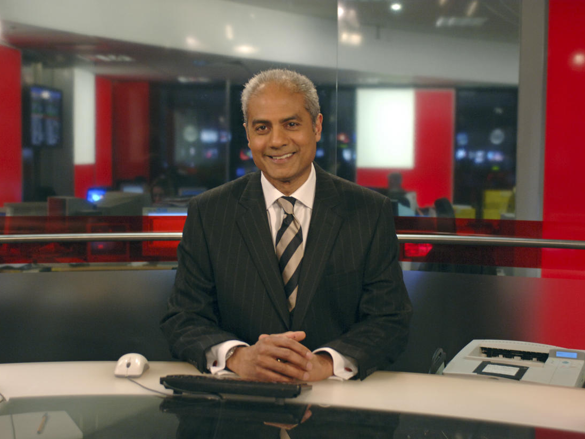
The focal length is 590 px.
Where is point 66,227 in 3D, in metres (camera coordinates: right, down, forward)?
(-1.34, 0.05, 3.51)

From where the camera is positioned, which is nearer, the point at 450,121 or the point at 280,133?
the point at 280,133

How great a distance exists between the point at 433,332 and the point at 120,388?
2157mm

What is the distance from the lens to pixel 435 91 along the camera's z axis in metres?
3.97

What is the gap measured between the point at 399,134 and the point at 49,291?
2.43m

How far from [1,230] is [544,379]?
2961 millimetres

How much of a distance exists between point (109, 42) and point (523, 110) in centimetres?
284

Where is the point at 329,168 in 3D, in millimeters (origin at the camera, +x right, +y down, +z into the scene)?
(259, -357, 4138)

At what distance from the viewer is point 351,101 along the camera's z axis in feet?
13.4

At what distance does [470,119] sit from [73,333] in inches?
108

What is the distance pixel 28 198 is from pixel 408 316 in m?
3.41

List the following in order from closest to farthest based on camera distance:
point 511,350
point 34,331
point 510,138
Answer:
point 511,350 < point 34,331 < point 510,138

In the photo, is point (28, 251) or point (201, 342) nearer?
point (201, 342)

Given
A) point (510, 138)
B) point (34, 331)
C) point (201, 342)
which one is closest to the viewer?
point (201, 342)

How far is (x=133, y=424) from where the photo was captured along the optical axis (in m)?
1.00

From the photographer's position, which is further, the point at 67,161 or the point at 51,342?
the point at 67,161

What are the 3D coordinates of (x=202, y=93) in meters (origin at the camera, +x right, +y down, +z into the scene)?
(-0.65, -0.92, 4.31)

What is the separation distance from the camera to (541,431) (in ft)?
3.28

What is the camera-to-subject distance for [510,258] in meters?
3.17

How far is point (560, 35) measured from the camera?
346 centimetres

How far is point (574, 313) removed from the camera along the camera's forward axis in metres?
2.87

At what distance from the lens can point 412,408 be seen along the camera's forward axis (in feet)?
3.56

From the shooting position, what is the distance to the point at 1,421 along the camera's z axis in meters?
1.04
